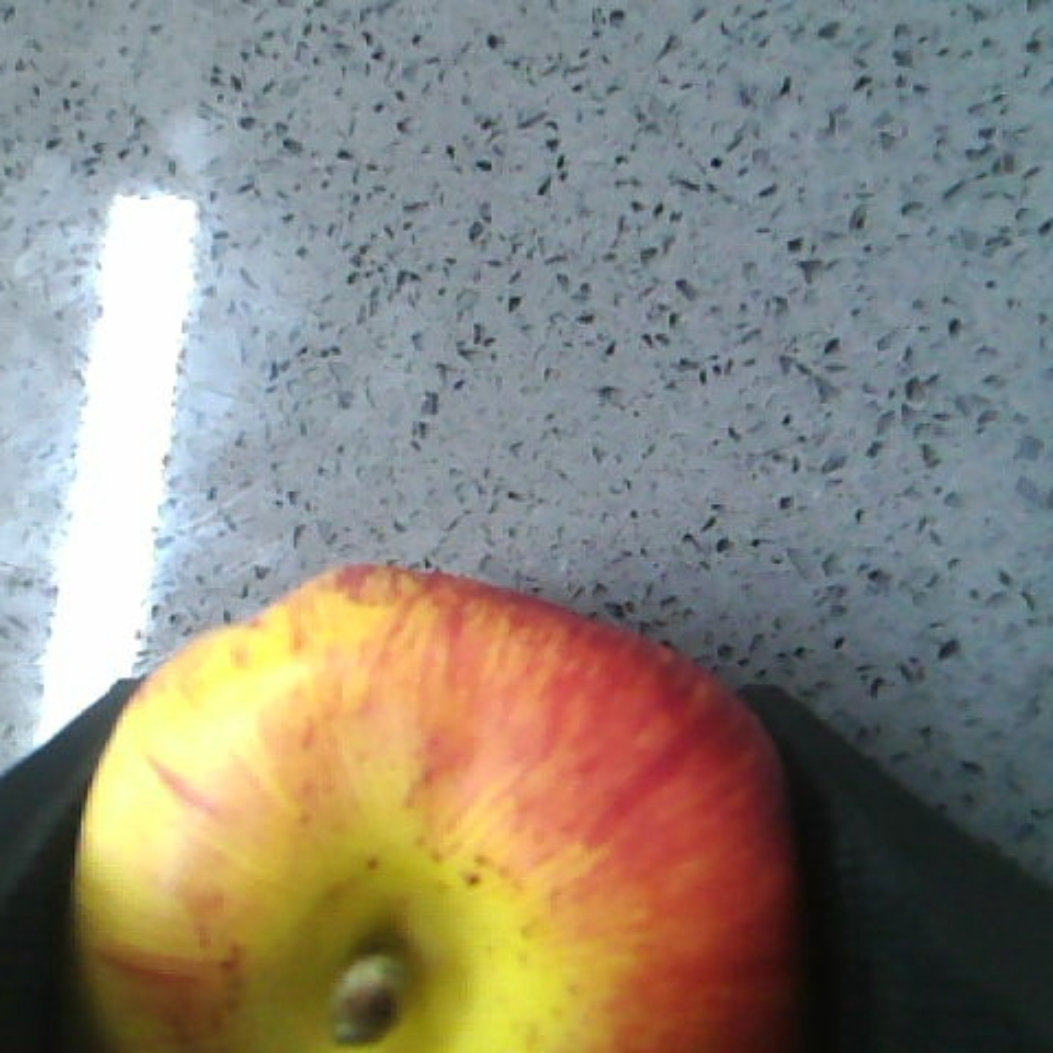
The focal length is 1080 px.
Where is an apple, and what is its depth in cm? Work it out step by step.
Location: (415, 812)
Endpoints: (86, 809), (786, 809)
Span in the image = 786 − 86 = 700 px
Physical span ≈ 5.7 cm
Depth = focal length × physical span ÷ span in the image = 1080 × 5.7 ÷ 700 = 8.8 cm
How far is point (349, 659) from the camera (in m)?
0.087
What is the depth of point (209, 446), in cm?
16.1
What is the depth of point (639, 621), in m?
0.149
